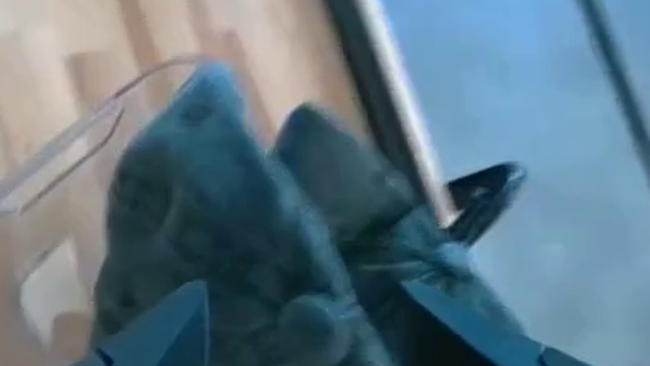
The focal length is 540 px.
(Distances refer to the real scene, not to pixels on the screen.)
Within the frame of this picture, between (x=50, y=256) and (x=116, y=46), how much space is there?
137mm

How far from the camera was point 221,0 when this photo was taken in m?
0.36

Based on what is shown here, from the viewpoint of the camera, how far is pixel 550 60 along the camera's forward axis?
1641 mm

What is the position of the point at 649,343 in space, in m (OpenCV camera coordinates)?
(0.876, 0.442, 1.551)

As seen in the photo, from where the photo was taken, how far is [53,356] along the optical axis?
0.908 ft

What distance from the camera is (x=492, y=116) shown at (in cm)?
152.9

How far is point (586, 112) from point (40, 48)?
1.62 m

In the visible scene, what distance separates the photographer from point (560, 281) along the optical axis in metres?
1.49

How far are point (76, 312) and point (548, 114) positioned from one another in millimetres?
1538

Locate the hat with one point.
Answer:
(215, 226)

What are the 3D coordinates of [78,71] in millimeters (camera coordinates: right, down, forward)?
(-153, -69, 318)

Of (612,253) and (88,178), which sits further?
(612,253)

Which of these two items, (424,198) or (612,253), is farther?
(612,253)

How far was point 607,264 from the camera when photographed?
5.121 ft

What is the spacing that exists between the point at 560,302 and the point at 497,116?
0.52 metres

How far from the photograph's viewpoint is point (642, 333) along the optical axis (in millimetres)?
1550

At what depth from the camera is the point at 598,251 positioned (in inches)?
61.31
